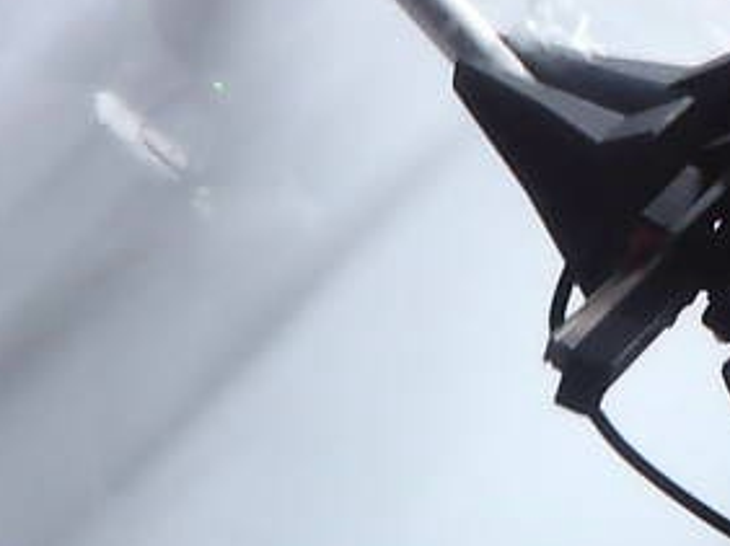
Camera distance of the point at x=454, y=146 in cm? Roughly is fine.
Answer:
46
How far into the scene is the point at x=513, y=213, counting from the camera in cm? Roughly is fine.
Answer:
49
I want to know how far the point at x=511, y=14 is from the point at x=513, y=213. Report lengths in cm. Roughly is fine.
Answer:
8
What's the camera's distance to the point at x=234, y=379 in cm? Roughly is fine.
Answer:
46
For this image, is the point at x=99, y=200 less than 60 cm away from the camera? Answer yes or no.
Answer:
yes
